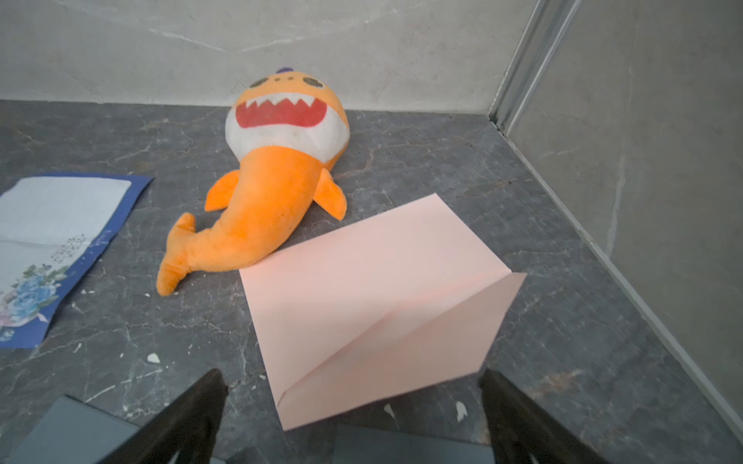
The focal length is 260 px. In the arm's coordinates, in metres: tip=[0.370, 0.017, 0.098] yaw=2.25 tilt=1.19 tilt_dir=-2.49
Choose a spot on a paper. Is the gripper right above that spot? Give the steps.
Paper: at (63, 213)
Spot straight below the gripper: (347, 421)
Gap right in the image ≈ -0.270 m
Gap up in the image ≈ 0.145 m
Image right, in the arm's axes = (cos(yaw), sin(yaw)) = (cos(2.25), sin(2.25)) = (-0.628, 0.778)
Image up, in the arm's axes = (-sin(yaw), cos(yaw)) = (-0.778, -0.628)
Move = gap right × image right + gap up × image up = -0.270 × (-0.628, 0.778) + 0.145 × (-0.778, -0.628) = (0.057, -0.301) m
Goal = tip + move = (0.370, 0.017) + (0.057, -0.301) = (0.427, -0.284) m
Distance to move = √(0.057² + (-0.301)²) = 0.306 m
Lined up (within 0.02 m)? 0.306 ≥ 0.02, so no
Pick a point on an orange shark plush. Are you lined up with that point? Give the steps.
Orange shark plush: at (287, 132)
Spot straight below the gripper: (347, 421)
Gap right in the image ≈ -0.059 m
Gap up in the image ≈ 0.170 m
Image right, in the arm's axes = (cos(yaw), sin(yaw)) = (cos(2.25), sin(2.25)) = (-0.628, 0.778)
Image up, in the arm's axes = (-sin(yaw), cos(yaw)) = (-0.778, -0.628)
Move = gap right × image right + gap up × image up = -0.059 × (-0.628, 0.778) + 0.170 × (-0.778, -0.628) = (-0.095, -0.153) m
Goal = tip + move = (0.370, 0.017) + (-0.095, -0.153) = (0.275, -0.136) m
Distance to move = √((-0.095)² + (-0.153)²) = 0.180 m
Lined up (within 0.02 m)? 0.180 ≥ 0.02, so no
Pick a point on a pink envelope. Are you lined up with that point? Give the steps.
Pink envelope: at (380, 303)
Spot straight below the gripper: (347, 421)
Gap right in the image ≈ 0.023 m
Gap up in the image ≈ 0.075 m
Image right, in the arm's axes = (cos(yaw), sin(yaw)) = (cos(2.25), sin(2.25)) = (-0.628, 0.778)
Image up, in the arm's axes = (-sin(yaw), cos(yaw)) = (-0.778, -0.628)
Move = gap right × image right + gap up × image up = 0.023 × (-0.628, 0.778) + 0.075 × (-0.778, -0.628) = (-0.073, -0.029) m
Goal = tip + move = (0.370, 0.017) + (-0.073, -0.029) = (0.297, -0.012) m
Distance to move = √((-0.073)² + (-0.029)²) = 0.079 m
Lined up (within 0.02 m)? 0.079 ≥ 0.02, so no
